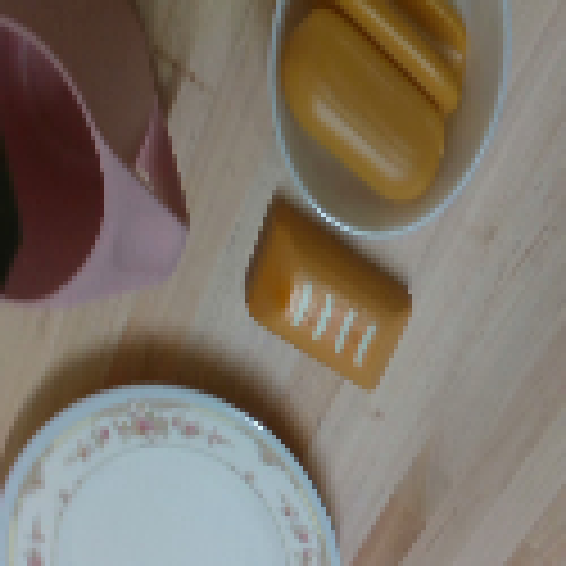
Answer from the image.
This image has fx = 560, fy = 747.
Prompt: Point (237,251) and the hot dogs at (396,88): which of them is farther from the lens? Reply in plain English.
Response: The farther one is point (237,251).

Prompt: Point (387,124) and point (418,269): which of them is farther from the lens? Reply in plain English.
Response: The farther one is point (418,269).

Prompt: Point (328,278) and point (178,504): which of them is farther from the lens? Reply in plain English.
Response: The farther one is point (178,504).

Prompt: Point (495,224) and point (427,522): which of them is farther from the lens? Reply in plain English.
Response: The farther one is point (427,522).

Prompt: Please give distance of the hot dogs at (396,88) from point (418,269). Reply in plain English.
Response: Roughly 9.7 centimeters in a straight line.

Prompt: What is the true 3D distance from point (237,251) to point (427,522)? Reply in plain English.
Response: I get 20.3 centimeters.

